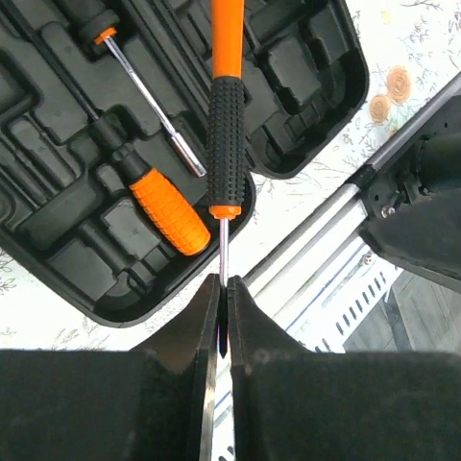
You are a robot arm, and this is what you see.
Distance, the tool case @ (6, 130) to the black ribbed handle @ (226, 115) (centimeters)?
14.2
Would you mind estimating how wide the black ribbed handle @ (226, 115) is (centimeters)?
1.2
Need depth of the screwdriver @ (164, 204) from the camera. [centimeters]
23.7
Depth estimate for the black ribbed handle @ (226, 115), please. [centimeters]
12.0
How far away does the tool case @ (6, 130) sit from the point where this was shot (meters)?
0.196
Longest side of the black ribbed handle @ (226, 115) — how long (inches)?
1.6
